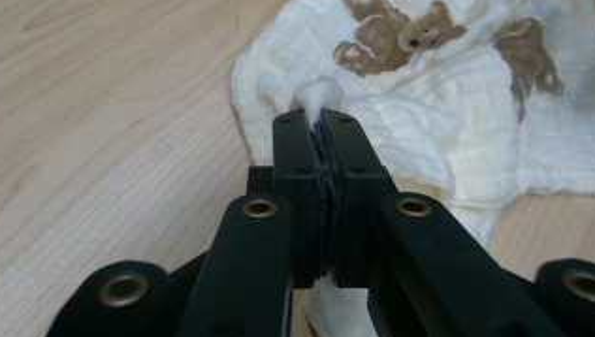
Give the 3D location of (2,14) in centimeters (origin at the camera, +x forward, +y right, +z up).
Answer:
(18.5, -14.2, 7.4)

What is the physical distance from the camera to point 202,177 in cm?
16.9

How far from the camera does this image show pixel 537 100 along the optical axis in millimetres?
220

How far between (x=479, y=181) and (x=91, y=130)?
0.172 metres

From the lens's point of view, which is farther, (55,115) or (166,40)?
(166,40)

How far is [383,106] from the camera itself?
187 mm

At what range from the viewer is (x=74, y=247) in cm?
14.8

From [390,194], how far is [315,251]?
0.065 ft

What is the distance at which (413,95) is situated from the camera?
203 millimetres

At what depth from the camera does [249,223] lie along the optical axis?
0.239ft

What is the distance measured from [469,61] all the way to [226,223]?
0.182 meters

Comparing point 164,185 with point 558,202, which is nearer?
point 164,185

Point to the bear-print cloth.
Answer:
(466, 102)

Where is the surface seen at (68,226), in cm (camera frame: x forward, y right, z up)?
(15.1, -8.7, -2.2)

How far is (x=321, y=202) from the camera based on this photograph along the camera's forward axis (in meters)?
0.089

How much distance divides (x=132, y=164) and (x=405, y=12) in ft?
0.543

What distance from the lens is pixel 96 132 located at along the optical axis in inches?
6.65

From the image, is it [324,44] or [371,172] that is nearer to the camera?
[371,172]
